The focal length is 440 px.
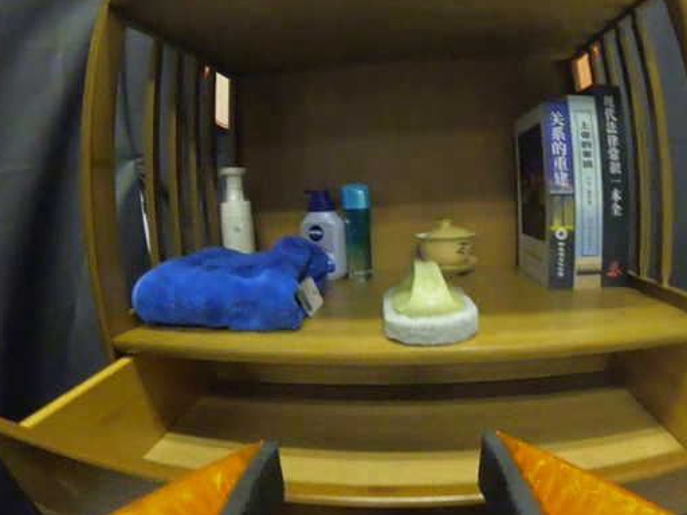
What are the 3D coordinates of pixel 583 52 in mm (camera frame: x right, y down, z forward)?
(346, -355, 514)

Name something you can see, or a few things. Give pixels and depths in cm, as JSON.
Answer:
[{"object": "folded blue towel", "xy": [227, 290], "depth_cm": 38.2}, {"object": "white pump bottle", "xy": [236, 209], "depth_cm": 61.6}, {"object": "small lidded pot", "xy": [447, 244], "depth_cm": 57.6}, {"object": "countertop", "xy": [568, 321], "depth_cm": 34.6}]

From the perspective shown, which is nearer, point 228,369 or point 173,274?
point 173,274

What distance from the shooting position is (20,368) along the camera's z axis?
0.779 meters

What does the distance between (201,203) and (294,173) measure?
182mm

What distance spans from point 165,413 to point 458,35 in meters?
0.642

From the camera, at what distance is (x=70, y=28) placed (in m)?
0.941

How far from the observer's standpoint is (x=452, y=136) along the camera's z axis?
25.31 inches

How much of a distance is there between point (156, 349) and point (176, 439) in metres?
0.117

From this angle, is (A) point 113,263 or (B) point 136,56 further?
(B) point 136,56

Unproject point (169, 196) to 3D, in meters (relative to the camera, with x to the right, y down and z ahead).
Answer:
(-0.214, -0.086, 0.506)

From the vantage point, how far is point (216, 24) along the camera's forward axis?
1.477 ft

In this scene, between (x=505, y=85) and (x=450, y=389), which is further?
(x=505, y=85)

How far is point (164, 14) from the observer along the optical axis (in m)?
0.392

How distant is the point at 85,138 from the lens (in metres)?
0.347

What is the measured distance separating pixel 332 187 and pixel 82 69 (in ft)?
3.187

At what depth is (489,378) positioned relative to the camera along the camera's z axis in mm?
482

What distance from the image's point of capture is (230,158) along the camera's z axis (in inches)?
25.73
